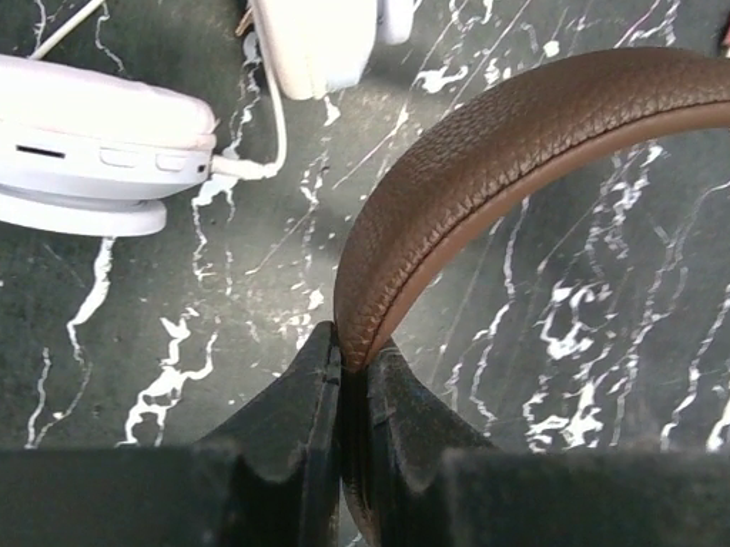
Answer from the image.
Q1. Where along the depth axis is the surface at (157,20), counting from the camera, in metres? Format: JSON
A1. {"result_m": 0.232}

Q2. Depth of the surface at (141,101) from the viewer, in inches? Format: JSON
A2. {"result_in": 7.0}

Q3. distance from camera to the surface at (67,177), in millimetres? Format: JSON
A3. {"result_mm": 172}

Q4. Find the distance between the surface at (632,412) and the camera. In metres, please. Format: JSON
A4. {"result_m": 0.345}

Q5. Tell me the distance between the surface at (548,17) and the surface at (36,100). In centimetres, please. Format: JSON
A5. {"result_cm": 20.7}

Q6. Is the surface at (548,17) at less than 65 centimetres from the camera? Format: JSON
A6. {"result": true}

